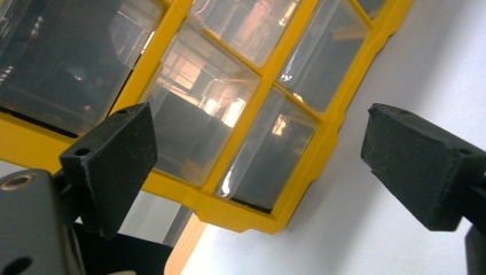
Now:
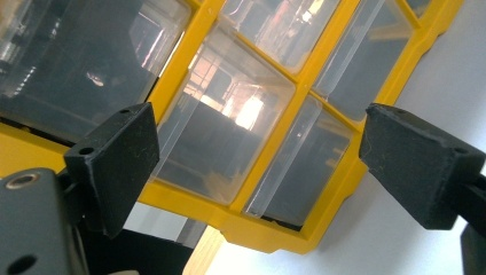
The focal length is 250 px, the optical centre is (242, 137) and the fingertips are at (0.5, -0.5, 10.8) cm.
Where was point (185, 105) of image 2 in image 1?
[156, 93]
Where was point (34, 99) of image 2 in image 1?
[17, 89]
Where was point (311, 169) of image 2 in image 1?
[278, 155]
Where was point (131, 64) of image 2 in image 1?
[109, 59]
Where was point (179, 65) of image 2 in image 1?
[151, 58]
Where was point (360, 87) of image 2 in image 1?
[322, 81]
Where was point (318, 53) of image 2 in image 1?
[280, 48]
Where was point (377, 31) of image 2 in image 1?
[338, 32]
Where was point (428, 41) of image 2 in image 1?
[380, 41]
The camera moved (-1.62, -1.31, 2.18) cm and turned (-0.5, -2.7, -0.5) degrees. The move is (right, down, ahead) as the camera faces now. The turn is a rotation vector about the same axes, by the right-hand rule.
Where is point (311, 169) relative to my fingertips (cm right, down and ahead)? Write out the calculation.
Match in image 1: (278, 155)
Lens distortion: small
Without the rotation = (278, 155) rotated by (0.5, 2.7, 0.5) degrees = (290, 153)
Shift in x = 290 − 311 = -21 px
Pixels from centre = 290 − 242 = 48 px
Depth = (focal length × move right − pixels from centre × move ahead) ÷ shift = (250 × (-1.62) − 48 × 2.18) ÷ (-21) = (-405 − 104.64) ÷ (-21) = -509.64 ÷ (-21) = 24.3 cm
Right of the camera = (x − centre x) × depth ÷ focal length = (311 − 242) × 24.3 ÷ 250 = 6.7 cm
Down from the camera = (y − centre y) × depth ÷ focal length = (169 − 137) × 24.3 ÷ 250 = 3.1 cm
From the fingertips = (right, down, depth) − fingertips = (6.7, 3.1, 24.3) − (0.5, -0.5, 10.8) = (6.2, 3.6, 13.5) cm
Would the fingertips close on that exact spot? no
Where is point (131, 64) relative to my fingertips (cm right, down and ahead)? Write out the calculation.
Match in image 1: (109, 59)
Lens distortion: small
Without the rotation = (109, 59) rotated by (0.5, 2.7, 0.5) degrees = (124, 57)
Shift in x = 124 − 131 = -7 px, too small to triangulate
Estimated depth ≈ 15.9 cm
Right of the camera ≈ -7.2 cm
Down from the camera ≈ -4.7 cm
From the fingertips = (right, down, depth) − fingertips = (-7.2, -4.7, 15.9) − (0.5, -0.5, 10.8) = (-7.7, -4.2, 5.1) cm
Would the fingertips close on that exact spot? no
